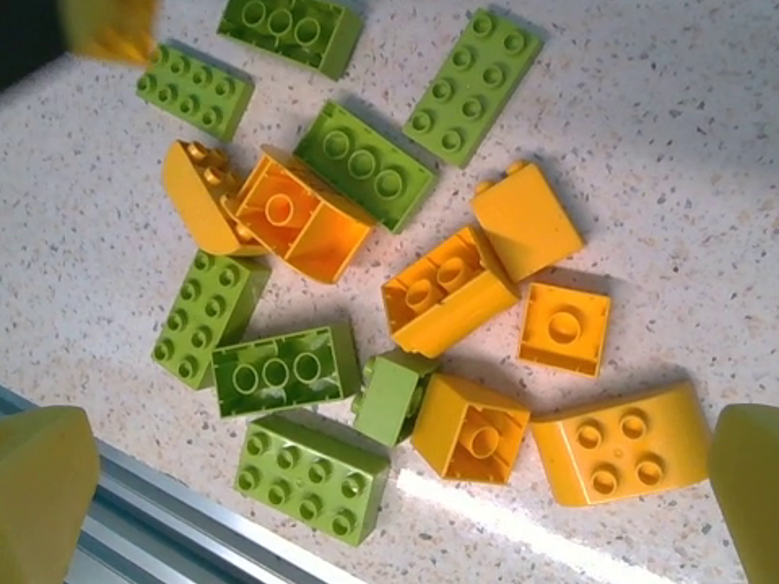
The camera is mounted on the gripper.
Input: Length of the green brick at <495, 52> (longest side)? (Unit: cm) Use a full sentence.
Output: The actual length of the green brick at <495, 52> is close to 6.4 cm.
